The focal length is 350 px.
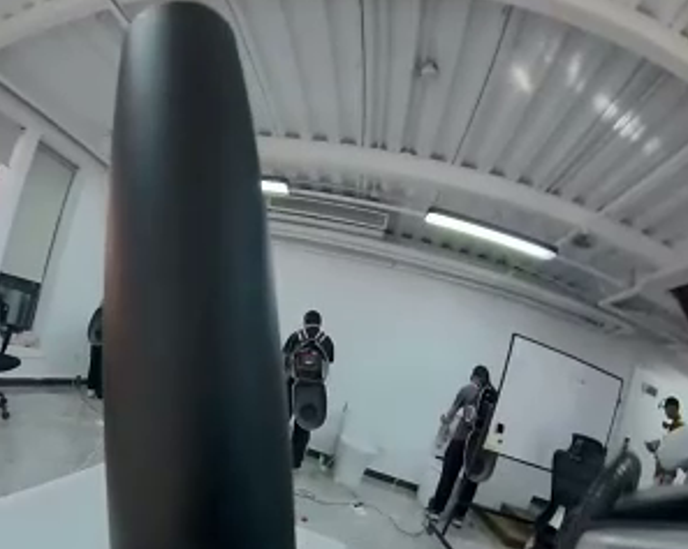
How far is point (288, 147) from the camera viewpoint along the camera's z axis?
3.08m

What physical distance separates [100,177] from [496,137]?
151.45 inches

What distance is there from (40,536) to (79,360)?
3.76m

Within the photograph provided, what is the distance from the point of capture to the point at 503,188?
292.7 cm

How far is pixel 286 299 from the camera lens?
4.24 metres

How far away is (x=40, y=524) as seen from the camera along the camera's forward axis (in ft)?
1.38

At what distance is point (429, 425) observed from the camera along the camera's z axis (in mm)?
3878

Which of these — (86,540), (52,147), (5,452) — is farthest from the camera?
(52,147)

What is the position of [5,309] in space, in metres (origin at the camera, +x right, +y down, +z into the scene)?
(-3.212, 0.115, 2.378)

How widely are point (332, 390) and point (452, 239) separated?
2.19 meters

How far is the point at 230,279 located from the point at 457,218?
322.3cm

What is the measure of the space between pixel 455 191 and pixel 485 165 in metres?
0.31

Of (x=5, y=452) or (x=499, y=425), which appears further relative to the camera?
(x=499, y=425)

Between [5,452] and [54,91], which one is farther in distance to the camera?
[54,91]

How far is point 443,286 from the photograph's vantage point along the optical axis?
4317 mm

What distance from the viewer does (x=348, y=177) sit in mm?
3523

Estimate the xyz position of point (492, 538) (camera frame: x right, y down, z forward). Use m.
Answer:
(1.597, 2.281, 2.803)

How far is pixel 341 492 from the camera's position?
2.79 meters

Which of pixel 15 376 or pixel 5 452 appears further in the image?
pixel 15 376

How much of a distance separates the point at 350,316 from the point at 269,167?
6.069ft

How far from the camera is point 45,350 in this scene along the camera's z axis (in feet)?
8.99

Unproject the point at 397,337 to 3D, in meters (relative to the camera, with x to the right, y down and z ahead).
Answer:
(0.620, 0.690, 4.150)

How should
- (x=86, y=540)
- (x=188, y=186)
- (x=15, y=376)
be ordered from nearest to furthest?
(x=188, y=186), (x=86, y=540), (x=15, y=376)
